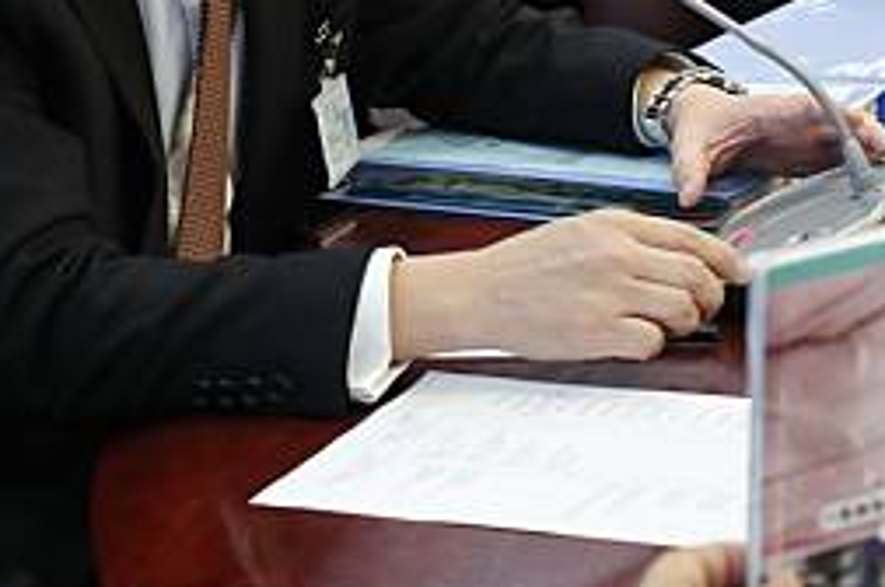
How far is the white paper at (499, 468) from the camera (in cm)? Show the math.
Opposite edges: (254, 496), (745, 537)
True span: about 26.3 cm
Span in the image = sqrt((745 - 254)^2 + (537 - 496)^2) = 493 px
Focal length: about 2910 px
Depth = focal length * true span / span in the image = 2910 * 26.3 / 493 = 155.2 cm
